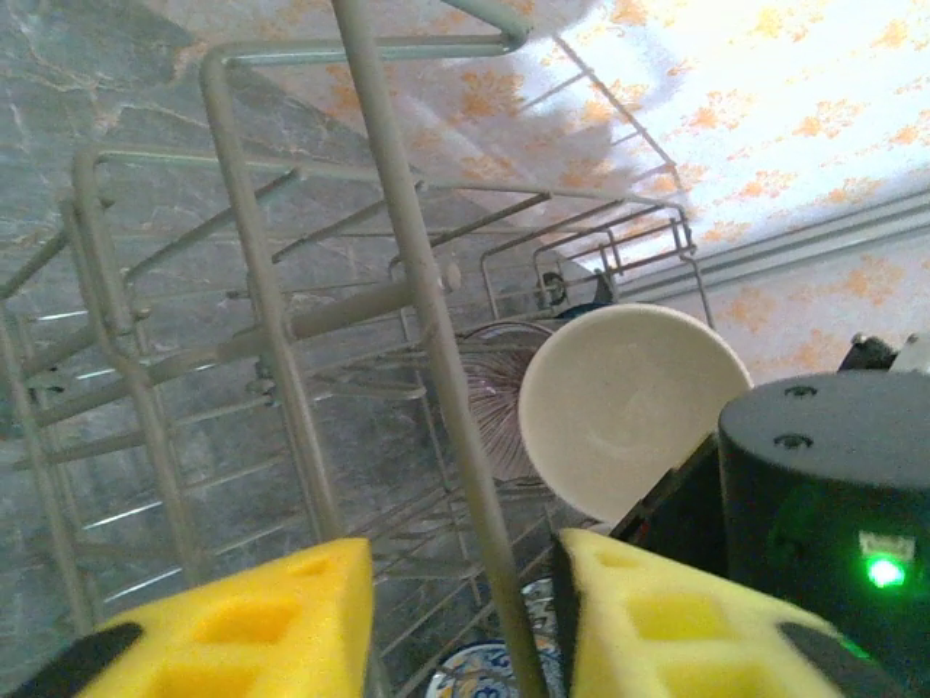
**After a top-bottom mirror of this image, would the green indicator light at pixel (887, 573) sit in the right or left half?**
right

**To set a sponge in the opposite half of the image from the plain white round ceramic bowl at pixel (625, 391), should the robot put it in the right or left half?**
left

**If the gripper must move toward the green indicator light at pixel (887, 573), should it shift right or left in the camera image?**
right

